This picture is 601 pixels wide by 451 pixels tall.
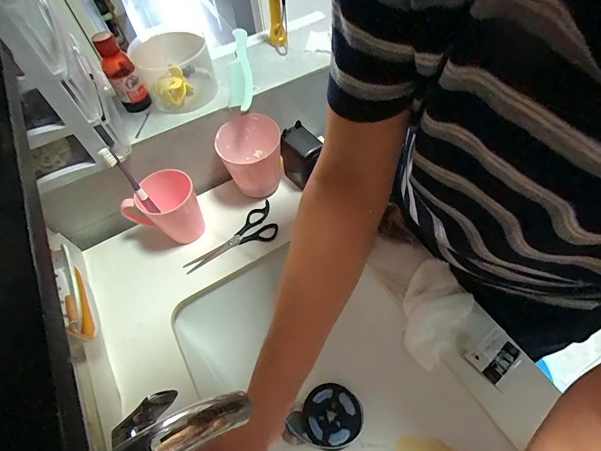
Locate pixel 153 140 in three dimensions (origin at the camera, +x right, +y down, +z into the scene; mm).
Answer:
(-222, -128, 517)

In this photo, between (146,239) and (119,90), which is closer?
(119,90)

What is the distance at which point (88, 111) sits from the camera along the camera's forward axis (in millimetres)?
450

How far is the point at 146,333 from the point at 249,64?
468mm

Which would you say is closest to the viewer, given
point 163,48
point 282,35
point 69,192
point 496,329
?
point 496,329

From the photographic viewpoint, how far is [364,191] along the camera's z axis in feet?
1.165

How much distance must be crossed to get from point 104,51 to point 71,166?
185 mm

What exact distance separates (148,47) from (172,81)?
0.188 ft

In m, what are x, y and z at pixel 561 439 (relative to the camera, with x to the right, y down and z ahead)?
(0.188, 0.154, 0.245)

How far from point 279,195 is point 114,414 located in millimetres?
408

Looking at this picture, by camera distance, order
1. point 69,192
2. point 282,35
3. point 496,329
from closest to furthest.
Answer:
point 496,329 → point 69,192 → point 282,35

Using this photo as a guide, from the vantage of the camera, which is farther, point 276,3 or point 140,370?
point 276,3

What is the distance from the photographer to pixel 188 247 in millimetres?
582

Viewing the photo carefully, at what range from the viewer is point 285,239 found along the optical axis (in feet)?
1.917

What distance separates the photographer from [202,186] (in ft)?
2.103

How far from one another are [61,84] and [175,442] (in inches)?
15.36

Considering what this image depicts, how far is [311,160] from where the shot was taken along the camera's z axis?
1.898 feet

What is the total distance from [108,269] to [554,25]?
606 mm

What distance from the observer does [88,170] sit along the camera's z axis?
47.7 cm

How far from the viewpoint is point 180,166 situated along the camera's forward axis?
58.6cm

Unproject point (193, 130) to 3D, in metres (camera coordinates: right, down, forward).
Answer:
(-0.171, -0.153, 0.546)

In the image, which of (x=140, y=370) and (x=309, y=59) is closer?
(x=140, y=370)

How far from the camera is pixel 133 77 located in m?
0.508
